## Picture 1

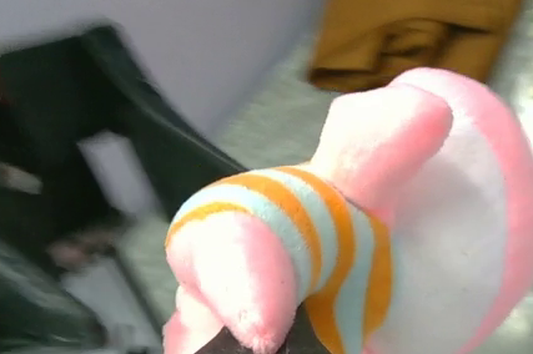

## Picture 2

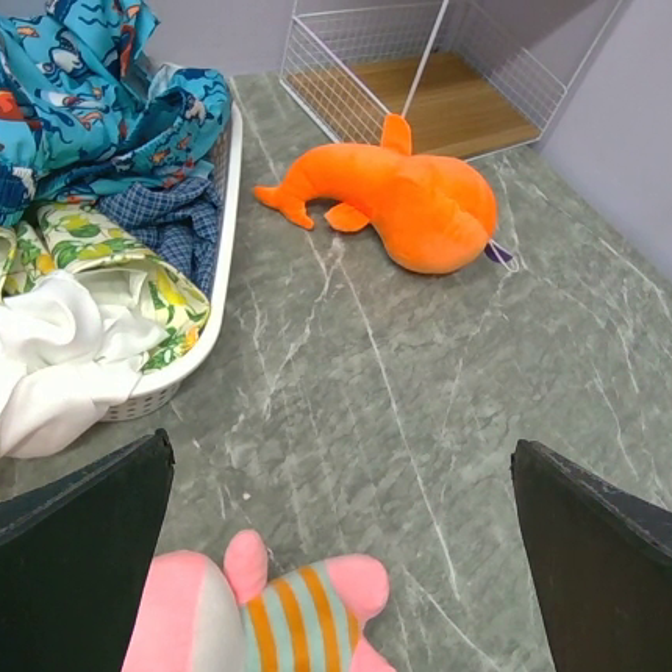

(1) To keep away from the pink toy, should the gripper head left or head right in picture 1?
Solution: Left.
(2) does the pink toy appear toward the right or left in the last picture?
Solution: Left.
